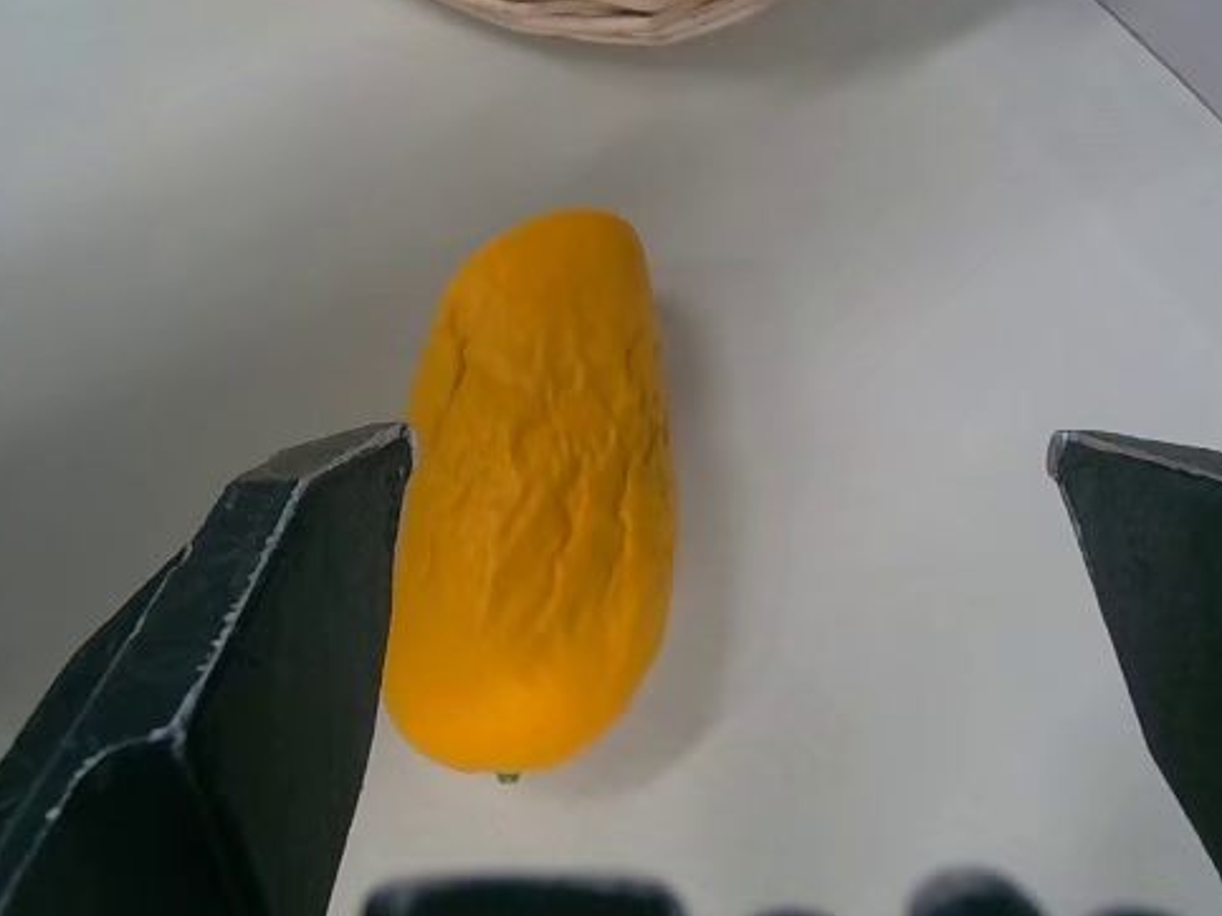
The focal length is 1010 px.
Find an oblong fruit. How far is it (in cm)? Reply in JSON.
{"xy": [540, 527], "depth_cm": 17.2}
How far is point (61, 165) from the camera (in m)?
0.238
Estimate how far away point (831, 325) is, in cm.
25.4
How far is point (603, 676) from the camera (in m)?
0.172
